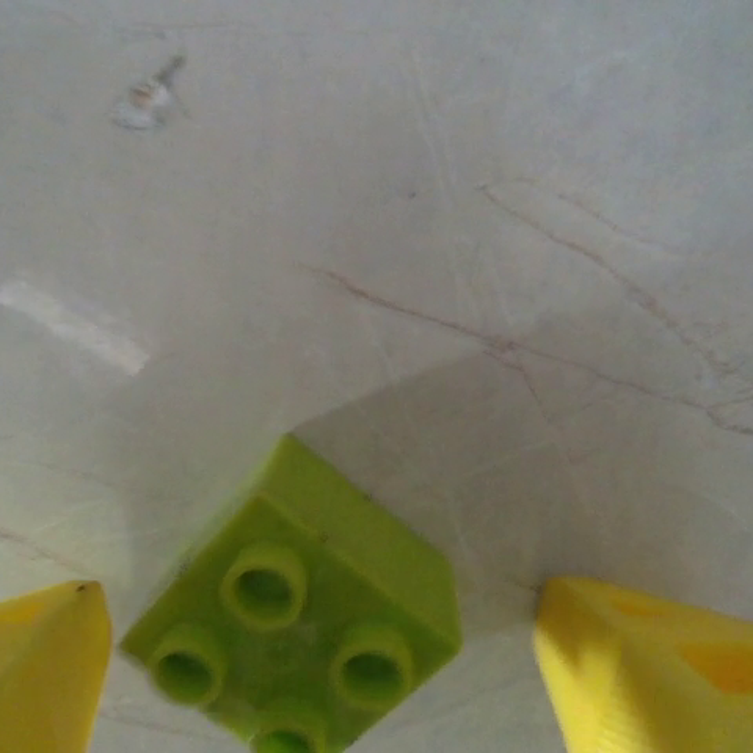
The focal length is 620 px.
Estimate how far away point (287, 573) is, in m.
0.07
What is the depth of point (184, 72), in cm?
7.6
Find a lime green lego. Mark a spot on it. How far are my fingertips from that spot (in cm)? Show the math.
Where the fingertips would meet: at (322, 611), depth ~ 9.3 cm
Lime green lego: at (297, 628), depth ~ 7.4 cm
Ahead = object depth - fingertip depth = 7.4 - 9.3 = -1.9 cm
Right of the fingertips ~ -0.3 cm
Down from the fingertips ~ -0.5 cm
Straight-line distance = sqrt(ahead**2 + right**2 + down**2) = sqrt((-1.9)**2 + (-0.3)**2 + (-0.5)**2) = 2.0 cm
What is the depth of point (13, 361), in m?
0.09
